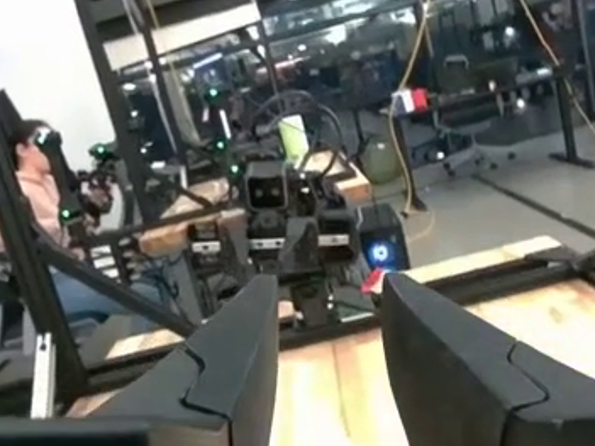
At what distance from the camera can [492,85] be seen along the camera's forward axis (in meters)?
4.311

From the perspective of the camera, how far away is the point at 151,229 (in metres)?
1.856

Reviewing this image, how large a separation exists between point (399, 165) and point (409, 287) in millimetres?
4622

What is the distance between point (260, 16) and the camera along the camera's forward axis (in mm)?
4615

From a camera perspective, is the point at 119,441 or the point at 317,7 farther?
the point at 317,7

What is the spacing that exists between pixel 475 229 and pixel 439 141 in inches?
56.14

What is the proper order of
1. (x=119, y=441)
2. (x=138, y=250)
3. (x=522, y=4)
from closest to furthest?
(x=119, y=441)
(x=138, y=250)
(x=522, y=4)

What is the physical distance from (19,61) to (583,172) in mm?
3927

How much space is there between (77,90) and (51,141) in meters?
1.381

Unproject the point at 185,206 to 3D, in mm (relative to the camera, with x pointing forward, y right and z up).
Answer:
(2021, -412, 63)

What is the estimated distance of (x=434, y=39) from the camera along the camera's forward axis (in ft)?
14.748

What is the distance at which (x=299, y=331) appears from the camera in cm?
77.7

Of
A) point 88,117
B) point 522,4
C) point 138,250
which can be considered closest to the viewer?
point 138,250

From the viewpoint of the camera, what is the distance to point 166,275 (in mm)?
1859

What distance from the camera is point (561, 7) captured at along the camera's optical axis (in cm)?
441.4

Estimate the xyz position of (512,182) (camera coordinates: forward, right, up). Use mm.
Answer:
(4203, 1631, 311)

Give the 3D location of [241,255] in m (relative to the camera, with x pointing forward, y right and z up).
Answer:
(0.588, -0.060, -0.034)

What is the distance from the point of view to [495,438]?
0.063m

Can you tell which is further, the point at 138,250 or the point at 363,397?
the point at 138,250

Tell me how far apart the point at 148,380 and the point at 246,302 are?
1.13 inches

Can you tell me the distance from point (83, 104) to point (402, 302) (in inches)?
140.63

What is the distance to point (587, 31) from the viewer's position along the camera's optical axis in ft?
14.500
